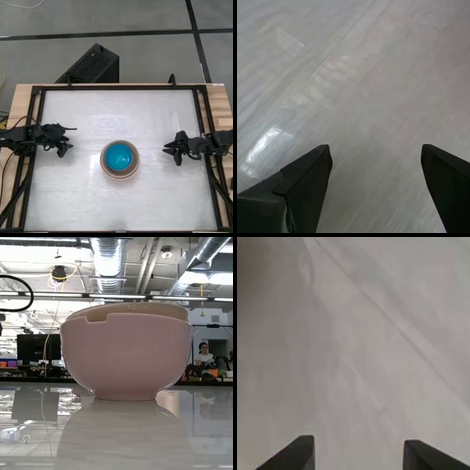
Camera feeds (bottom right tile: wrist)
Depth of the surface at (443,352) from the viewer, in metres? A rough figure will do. I'd say 0.17 m.
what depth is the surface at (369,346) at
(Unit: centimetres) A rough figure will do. Roughly 19 cm.
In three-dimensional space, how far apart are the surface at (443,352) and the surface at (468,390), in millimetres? Straight line: 22 mm.
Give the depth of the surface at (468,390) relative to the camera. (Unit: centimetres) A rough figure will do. Close to 16 cm.
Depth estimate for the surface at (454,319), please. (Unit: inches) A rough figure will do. Somewhere near 7 in.
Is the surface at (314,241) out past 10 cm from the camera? Yes.
